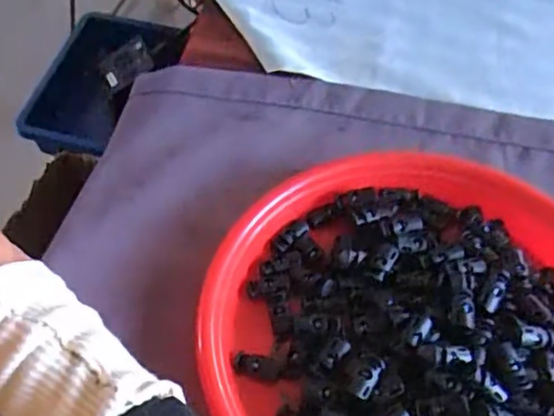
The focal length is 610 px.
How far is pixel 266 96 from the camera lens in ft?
1.614

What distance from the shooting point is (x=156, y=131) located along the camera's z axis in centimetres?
48.1

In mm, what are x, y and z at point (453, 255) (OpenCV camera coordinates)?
(109, 31, 396)

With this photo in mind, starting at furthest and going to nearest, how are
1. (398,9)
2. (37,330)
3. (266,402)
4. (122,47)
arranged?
(122,47)
(398,9)
(266,402)
(37,330)

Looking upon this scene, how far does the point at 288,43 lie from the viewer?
53.5 cm

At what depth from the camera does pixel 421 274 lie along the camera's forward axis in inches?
15.22

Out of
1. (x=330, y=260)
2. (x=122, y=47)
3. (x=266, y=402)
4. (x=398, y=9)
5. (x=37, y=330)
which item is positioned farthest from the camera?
(x=122, y=47)

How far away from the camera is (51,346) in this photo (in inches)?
10.12

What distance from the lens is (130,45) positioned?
96.1 centimetres

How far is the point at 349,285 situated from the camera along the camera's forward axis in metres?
0.389

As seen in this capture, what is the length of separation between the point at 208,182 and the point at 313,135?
0.295ft

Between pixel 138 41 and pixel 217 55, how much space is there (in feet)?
1.507

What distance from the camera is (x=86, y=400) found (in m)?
0.245

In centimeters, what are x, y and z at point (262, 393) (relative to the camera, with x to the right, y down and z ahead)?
(-0.9, 11.1, 35.6)

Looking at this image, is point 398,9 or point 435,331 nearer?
point 435,331

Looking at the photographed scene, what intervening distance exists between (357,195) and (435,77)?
0.509 feet

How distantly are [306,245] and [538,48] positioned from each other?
0.275 m

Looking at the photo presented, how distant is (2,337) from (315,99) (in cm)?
31.3

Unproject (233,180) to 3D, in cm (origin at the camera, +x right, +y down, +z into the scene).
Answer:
(-3.4, -1.9, 46.1)

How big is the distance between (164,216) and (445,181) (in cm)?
19.5

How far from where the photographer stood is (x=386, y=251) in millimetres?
397

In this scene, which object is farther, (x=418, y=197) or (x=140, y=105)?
(x=140, y=105)

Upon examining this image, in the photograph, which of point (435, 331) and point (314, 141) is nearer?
point (435, 331)
